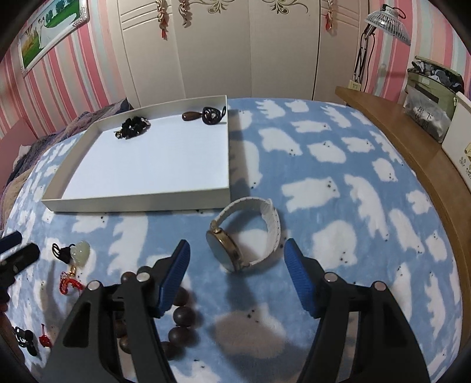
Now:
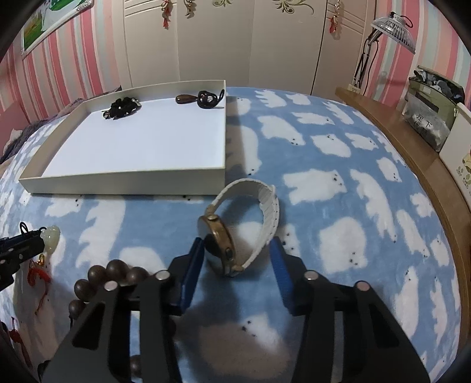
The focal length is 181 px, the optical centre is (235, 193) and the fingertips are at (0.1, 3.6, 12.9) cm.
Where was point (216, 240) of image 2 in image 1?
[223, 246]
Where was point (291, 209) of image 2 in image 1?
[288, 216]
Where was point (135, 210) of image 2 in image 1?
[157, 224]
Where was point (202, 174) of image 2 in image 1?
[211, 193]
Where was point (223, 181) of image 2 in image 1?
[229, 196]
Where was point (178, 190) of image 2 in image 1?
[192, 206]
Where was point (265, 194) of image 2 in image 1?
[265, 207]
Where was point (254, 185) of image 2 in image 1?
[254, 201]
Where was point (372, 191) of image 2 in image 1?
[365, 193]
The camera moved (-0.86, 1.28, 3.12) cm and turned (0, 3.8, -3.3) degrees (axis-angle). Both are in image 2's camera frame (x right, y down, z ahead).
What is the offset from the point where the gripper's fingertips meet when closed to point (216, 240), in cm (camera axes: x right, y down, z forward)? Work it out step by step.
Same point in image 1: (223, 246)
Lens distortion: small
With the camera's turn undone = (223, 246) rotated by (0, -3.8, 3.3) degrees = (208, 245)
Shift in x = 208 − 216 = -8 px, too small to triangulate
Estimated depth ≈ 10.1 cm
Right of the camera = (x − centre x) × depth / focal length = (216 − 235) × 10.1 / 181 = -1.1 cm
Down from the camera = (y − centre y) × depth / focal length = (240 − 193) × 10.1 / 181 = 2.6 cm
Offset = (right, down, depth) − fingertips = (-1.1, 2.6, 10.1) − (0.1, 3.6, 12.9) = (-1.2, -1.0, -2.8) cm
Between the fingers? maybe
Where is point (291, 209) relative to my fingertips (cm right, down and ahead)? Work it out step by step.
Same point in image 1: (288, 216)
Lens distortion: small
With the camera's turn undone = (288, 216) rotated by (0, -3.8, 3.3) degrees = (274, 218)
Shift in x = 274 − 291 = -17 px
Pixels from centre = 274 − 235 = 39 px
Depth = (focal length × move right − pixels from centre × move ahead) / shift = (181 × (-0.86) − 39 × 3.12) / (-17) = (-155.66 − 121.68) / (-17) = -277.34 / (-17) = 16.3 cm
Right of the camera = (x − centre x) × depth / focal length = (291 − 235) × 16.3 / 181 = 5.0 cm
Down from the camera = (y − centre y) × depth / focal length = (209 − 193) × 16.3 / 181 = 1.4 cm
Offset = (right, down, depth) − fingertips = (5.0, 1.4, 16.3) − (0.1, 3.6, 12.9) = (4.9, -2.2, 3.4) cm
Between the fingers? no
